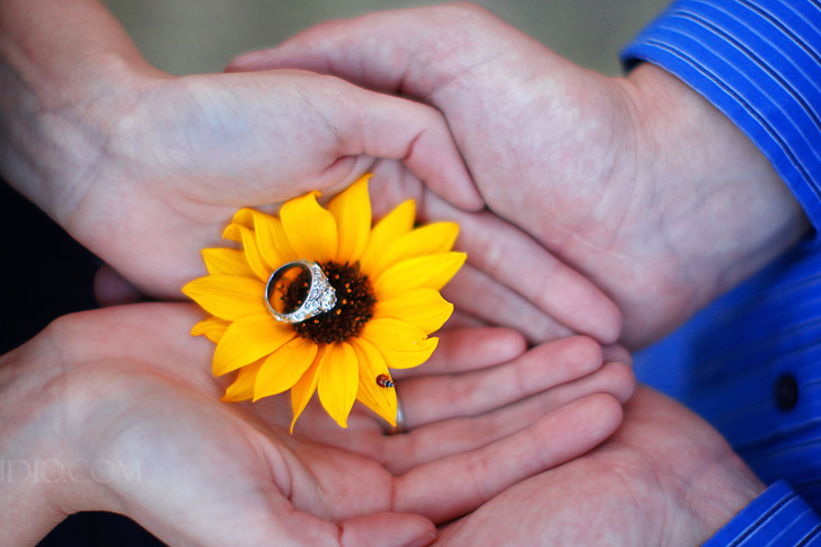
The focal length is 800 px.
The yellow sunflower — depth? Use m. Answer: It's 0.240 m away.
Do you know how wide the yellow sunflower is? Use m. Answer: About 0.082 m across.
